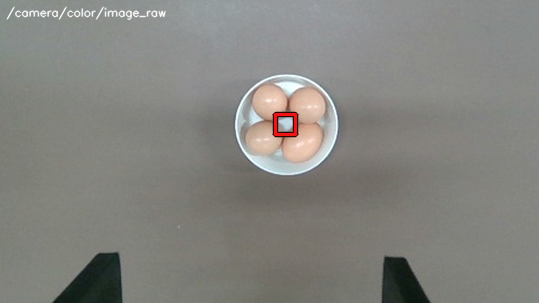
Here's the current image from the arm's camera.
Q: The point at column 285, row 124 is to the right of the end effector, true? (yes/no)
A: Yes.
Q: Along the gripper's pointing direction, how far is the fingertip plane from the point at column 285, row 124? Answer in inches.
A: About 15 in.
